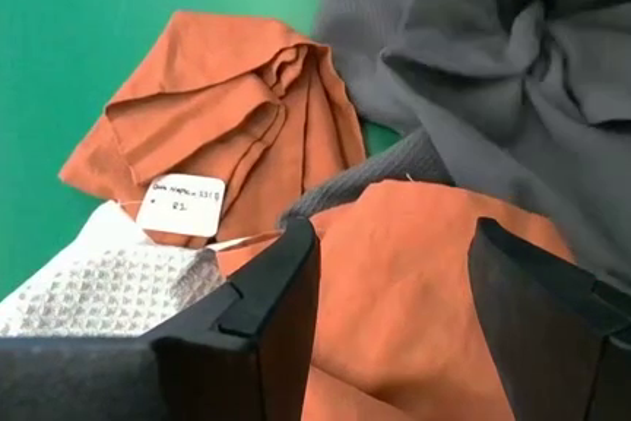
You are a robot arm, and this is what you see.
(1) How far forward until the jaws are level with the rust orange towel at [418, 259]? Measure in cm. Tell me briefly.
Solution: Approximately 6.7 cm.
(2) What lateral correction lines the TCP up with the rust orange towel at [418, 259]? Measure in cm. Reply in plain English.
Solution: 1.7 cm to the right to line up with the rust orange towel at [418, 259].
(3) If I want the fingers aimed exactly at the white waffle towel at [97, 290], how do I shift them without going forward? Measure in cm. Reply in plain English.
Solution: 15.1 cm to the left and 10.1 cm down, then it's aligned.
(4) From the hand camera, give the rust orange towel at [418, 259]'s vertical offset from the gripper centerline. Measure in cm. Answer in a sentence.
Solution: Jog 4.5 cm down.
(5) distance from camera to the white waffle towel at [97, 290]? Measure in cm. Answer in a sentence.
Solution: It's about 26.2 cm away.
